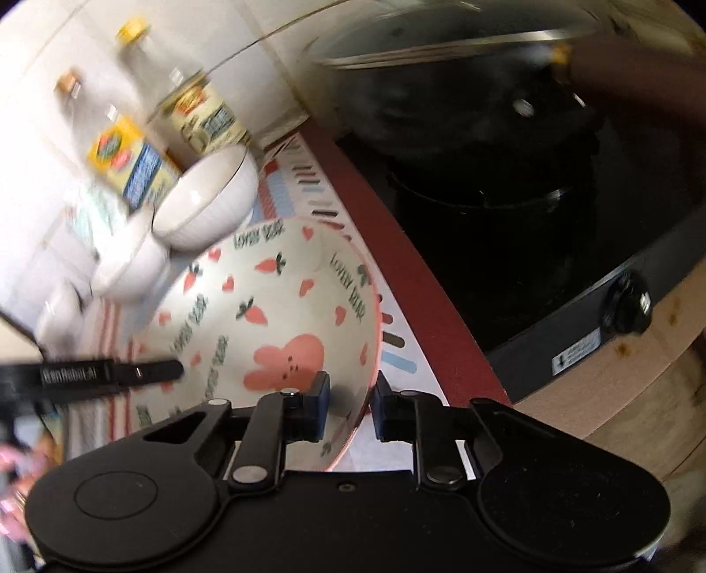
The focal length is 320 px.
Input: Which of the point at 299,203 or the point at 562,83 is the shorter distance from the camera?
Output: The point at 562,83.
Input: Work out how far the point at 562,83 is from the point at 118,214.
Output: 0.474 meters.
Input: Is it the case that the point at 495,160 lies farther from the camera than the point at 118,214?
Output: No.
